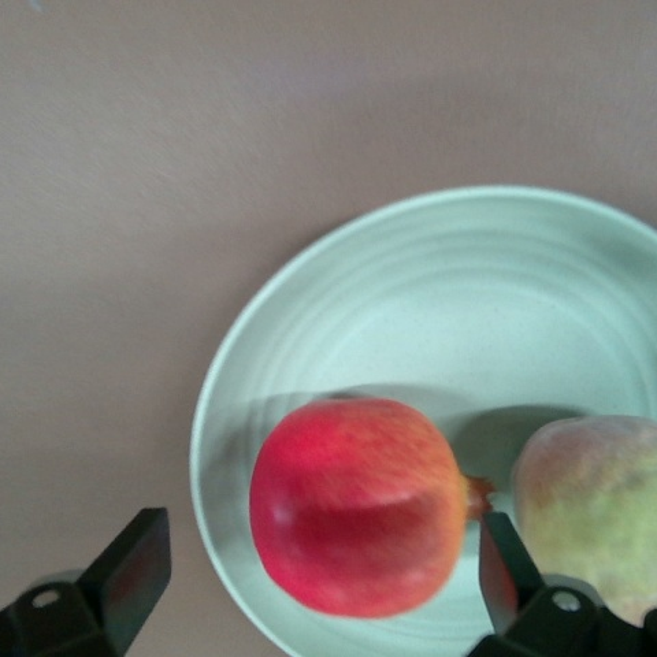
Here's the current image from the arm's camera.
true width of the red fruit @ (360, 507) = 3 inches
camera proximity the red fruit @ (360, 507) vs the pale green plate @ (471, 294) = The red fruit
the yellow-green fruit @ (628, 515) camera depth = 6 inches
